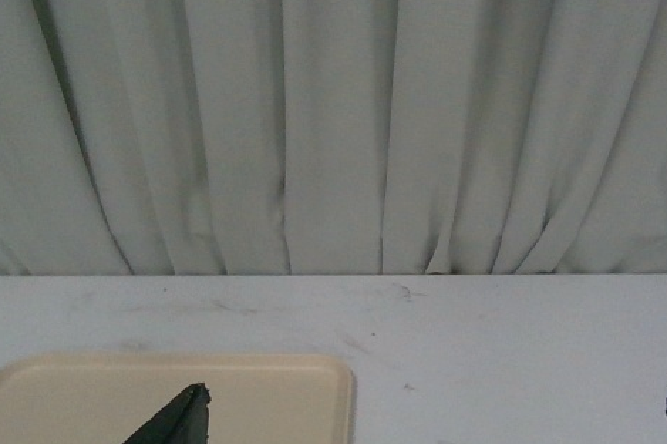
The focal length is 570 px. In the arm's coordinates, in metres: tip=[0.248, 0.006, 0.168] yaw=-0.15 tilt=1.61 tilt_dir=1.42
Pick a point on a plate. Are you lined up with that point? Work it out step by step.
Plate: at (263, 404)
Spot straight below the gripper: below the picture
Offset right in the picture ≈ -0.099 m
Offset up in the picture ≈ 0.270 m
Picture right, in the arm's axes = (cos(yaw), sin(yaw)) = (cos(-0.15), sin(-0.15)) = (0.989, -0.149)
Picture up, in the arm's axes = (-sin(yaw), cos(yaw)) = (0.149, 0.989)
Move = offset right × picture right + offset up × picture up = -0.099 × (0.989, -0.149) + 0.270 × (0.149, 0.989) = (-0.058, 0.282) m
New position = tip + move = (0.248, 0.006) + (-0.058, 0.282) = (0.190, 0.288) m
Length of the move = √((-0.058)² + 0.282²) = 0.288 m
Lined up (within 0.02 m)? 0.288 ≥ 0.02, so no
